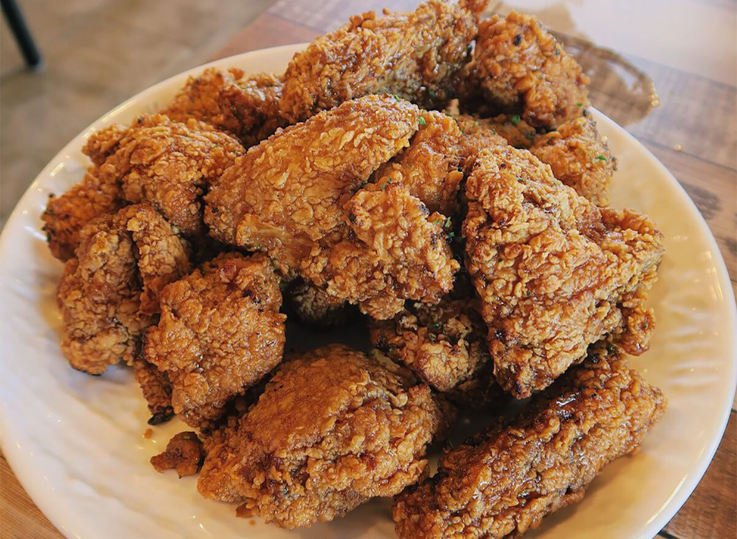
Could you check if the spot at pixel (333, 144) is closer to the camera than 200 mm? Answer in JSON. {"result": false}
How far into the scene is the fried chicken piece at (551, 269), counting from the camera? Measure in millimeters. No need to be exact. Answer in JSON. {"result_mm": 339}
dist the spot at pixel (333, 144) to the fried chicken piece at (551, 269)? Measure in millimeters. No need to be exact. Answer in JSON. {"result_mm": 95}
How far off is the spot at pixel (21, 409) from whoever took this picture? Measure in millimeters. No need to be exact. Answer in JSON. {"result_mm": 376}
